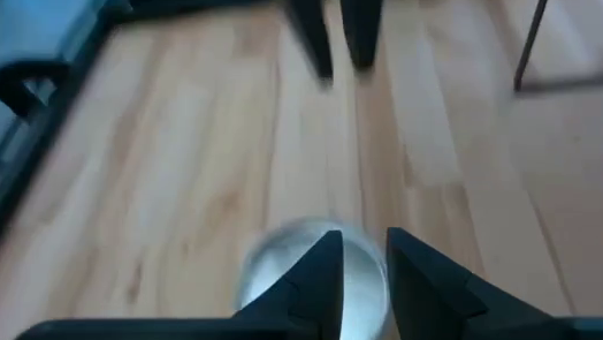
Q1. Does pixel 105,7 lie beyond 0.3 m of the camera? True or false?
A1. true

